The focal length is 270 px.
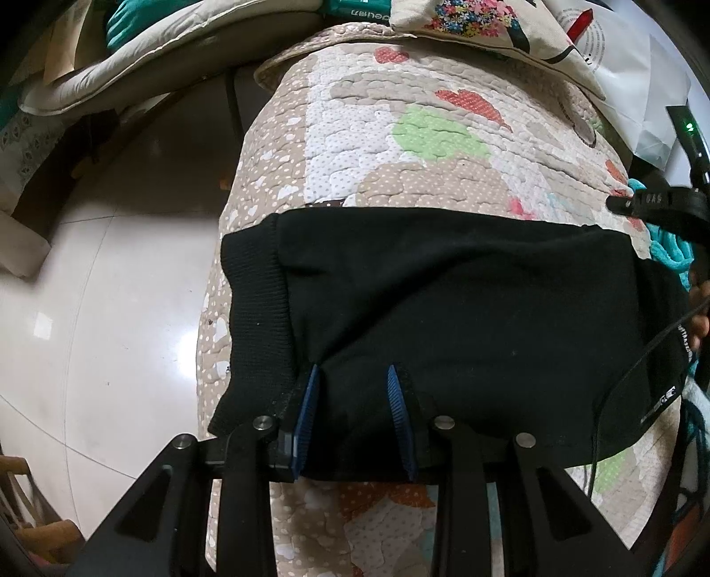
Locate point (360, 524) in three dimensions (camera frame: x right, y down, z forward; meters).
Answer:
(0.003, 0.109, 0.098)

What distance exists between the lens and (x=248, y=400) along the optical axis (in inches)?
4.33

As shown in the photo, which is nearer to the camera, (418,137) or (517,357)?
(517,357)

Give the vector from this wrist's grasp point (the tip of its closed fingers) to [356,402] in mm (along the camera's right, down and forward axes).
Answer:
(1, 11, -16)

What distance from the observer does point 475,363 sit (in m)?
0.127

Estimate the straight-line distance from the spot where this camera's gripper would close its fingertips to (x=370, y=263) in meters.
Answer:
0.053

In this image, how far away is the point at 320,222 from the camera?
0.136m

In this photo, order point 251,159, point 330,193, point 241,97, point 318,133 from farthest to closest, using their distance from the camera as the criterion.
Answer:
1. point 241,97
2. point 251,159
3. point 318,133
4. point 330,193

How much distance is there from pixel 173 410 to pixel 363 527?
1.486 feet

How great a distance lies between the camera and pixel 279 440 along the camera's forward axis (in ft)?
0.227

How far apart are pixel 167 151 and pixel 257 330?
32.50 inches

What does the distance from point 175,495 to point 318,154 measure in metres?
0.204

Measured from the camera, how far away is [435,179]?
171 mm

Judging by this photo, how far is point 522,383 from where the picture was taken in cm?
12.6

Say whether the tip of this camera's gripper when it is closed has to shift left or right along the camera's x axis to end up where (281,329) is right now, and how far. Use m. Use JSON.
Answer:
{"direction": "left", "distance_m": 0.032}

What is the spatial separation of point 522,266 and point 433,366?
3.30 inches

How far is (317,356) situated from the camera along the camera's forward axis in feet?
0.400

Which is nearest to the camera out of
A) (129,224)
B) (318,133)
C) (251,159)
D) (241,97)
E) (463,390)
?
(463,390)

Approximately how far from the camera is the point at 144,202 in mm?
516

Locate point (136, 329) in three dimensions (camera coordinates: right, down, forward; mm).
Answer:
(-440, 62, 422)

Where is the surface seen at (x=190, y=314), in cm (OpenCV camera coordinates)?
(-31.4, 2.9, 45.7)

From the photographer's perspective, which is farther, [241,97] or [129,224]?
[129,224]

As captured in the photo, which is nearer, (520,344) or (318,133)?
(520,344)

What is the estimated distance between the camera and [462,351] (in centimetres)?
12.9

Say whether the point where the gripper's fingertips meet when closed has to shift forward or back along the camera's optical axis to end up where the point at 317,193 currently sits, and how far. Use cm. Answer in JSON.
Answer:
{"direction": "forward", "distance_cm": 3.2}

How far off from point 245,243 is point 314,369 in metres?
0.071
